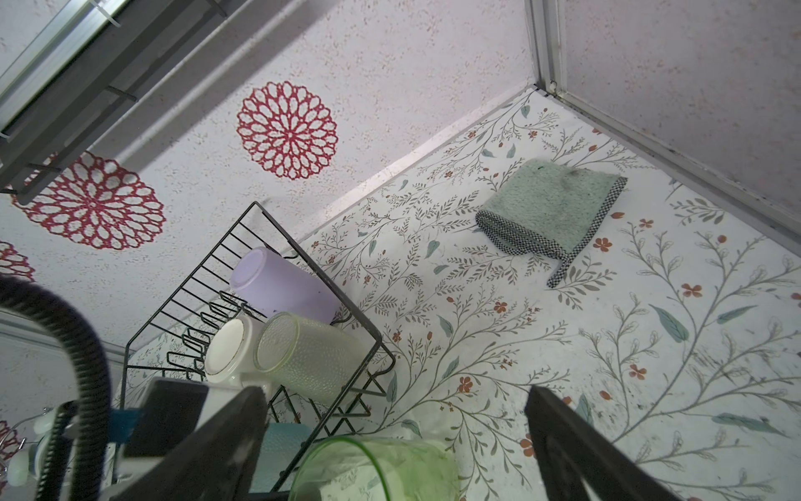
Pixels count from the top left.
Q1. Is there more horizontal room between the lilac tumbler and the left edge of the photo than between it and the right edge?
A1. no

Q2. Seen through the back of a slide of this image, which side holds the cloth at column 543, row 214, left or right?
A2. left

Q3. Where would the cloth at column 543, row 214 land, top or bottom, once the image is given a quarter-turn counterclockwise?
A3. top

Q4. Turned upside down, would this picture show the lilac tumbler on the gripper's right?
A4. yes

